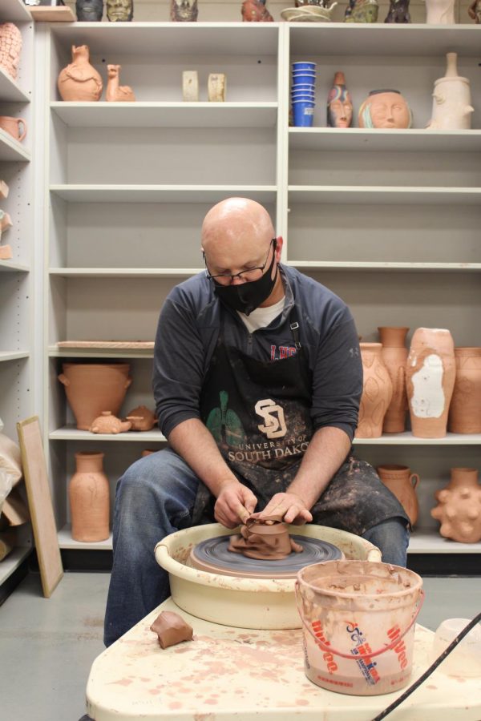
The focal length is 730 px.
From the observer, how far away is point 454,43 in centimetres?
362

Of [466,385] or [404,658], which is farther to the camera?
[466,385]

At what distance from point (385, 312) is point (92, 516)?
185 centimetres

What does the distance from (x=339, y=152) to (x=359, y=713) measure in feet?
10.5

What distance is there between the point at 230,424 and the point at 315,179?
2083mm

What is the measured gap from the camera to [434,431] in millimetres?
3488

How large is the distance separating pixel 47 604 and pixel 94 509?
576 millimetres

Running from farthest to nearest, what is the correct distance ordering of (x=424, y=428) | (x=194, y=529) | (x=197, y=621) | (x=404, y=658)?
(x=424, y=428) > (x=194, y=529) > (x=197, y=621) > (x=404, y=658)

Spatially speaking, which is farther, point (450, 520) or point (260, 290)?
point (450, 520)

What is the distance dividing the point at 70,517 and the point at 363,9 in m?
3.00

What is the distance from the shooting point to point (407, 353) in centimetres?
379

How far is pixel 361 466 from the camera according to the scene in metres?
2.10

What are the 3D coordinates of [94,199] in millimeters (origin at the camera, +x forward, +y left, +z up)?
(3795, 758, 842)

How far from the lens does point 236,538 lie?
5.65 feet

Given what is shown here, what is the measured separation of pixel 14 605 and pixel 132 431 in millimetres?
1007

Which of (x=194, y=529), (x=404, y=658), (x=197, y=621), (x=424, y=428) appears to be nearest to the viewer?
(x=404, y=658)

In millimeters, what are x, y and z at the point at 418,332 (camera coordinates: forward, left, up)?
(3506, -859, 137)

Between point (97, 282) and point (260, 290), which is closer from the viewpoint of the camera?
point (260, 290)

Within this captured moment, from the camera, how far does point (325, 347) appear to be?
85.4 inches

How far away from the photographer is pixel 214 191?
11.6ft

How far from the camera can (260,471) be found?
2145mm

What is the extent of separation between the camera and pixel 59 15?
133 inches

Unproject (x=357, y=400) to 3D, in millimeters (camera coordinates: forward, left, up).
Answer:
(2180, -349, -119)
